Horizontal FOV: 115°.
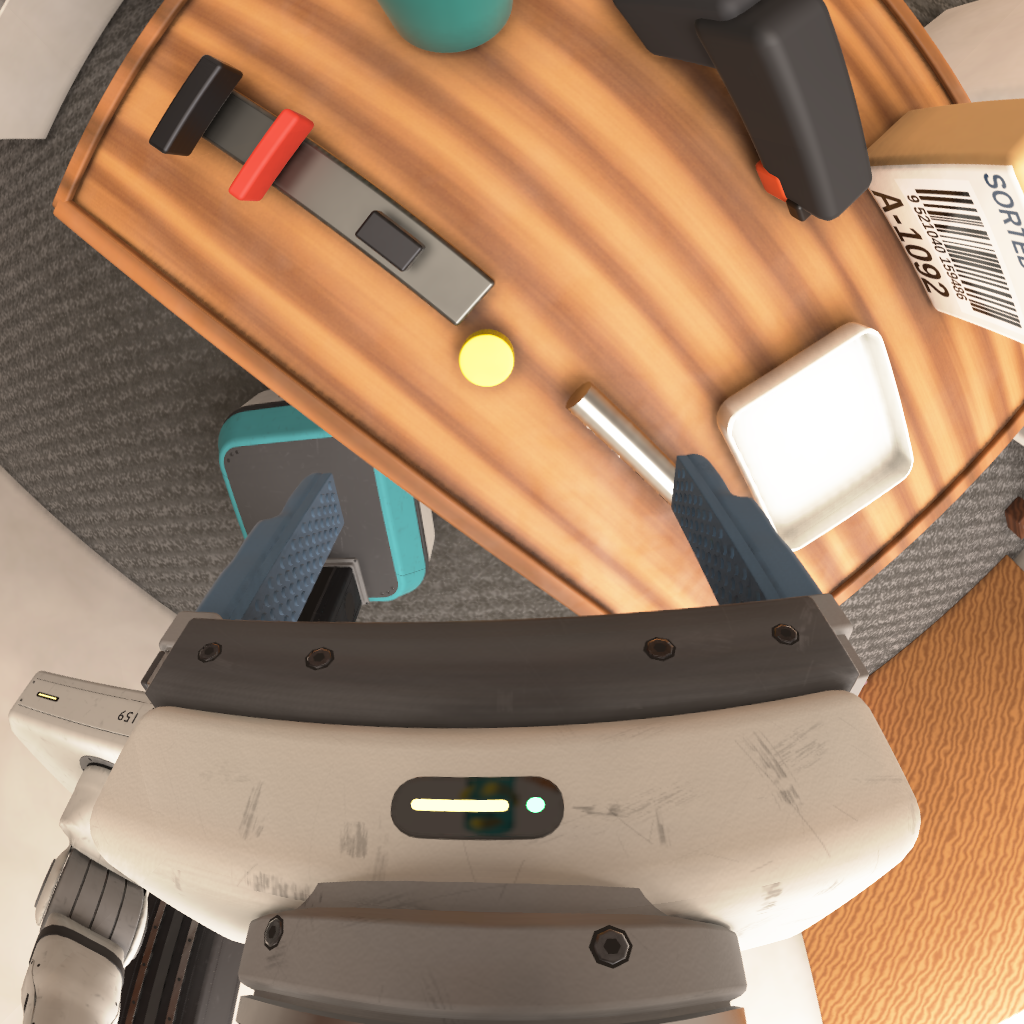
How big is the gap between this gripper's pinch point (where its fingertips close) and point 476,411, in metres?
0.16

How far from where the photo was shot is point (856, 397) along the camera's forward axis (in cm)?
30.0

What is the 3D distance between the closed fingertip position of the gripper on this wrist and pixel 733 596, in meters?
0.08

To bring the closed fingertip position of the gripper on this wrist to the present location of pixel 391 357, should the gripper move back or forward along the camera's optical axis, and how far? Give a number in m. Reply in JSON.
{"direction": "forward", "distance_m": 0.133}

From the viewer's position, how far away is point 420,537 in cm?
115.7

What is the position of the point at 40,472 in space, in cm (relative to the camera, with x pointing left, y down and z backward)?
(167.4, -14.0, -126.5)

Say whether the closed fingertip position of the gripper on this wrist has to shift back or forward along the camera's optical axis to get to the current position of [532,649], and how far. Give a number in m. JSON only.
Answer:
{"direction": "back", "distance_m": 0.092}

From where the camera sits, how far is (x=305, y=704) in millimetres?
64

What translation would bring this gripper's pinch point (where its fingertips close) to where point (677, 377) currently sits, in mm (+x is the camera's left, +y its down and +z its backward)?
(-106, -77, -138)

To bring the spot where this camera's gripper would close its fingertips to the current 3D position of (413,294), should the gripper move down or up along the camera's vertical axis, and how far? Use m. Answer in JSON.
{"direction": "up", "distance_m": 0.120}

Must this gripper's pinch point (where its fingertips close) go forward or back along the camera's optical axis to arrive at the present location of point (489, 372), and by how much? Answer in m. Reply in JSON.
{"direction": "forward", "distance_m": 0.123}

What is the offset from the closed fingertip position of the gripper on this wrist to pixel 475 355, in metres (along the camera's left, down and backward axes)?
(0.018, -0.082, -0.117)

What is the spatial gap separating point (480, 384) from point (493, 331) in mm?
32

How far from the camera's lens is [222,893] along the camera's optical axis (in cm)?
4.0

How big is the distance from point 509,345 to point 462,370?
0.101ft

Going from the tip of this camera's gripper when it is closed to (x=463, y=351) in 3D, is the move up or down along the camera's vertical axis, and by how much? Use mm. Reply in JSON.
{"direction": "up", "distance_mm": 84}

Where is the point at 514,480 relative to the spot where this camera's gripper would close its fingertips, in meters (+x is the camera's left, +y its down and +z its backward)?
(-0.004, -0.014, -0.177)

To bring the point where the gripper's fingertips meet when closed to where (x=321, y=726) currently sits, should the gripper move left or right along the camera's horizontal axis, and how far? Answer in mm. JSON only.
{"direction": "left", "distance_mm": 23}

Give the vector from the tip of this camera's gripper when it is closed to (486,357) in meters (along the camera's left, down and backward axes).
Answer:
(0.012, -0.081, -0.118)

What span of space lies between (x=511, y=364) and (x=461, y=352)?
29 mm
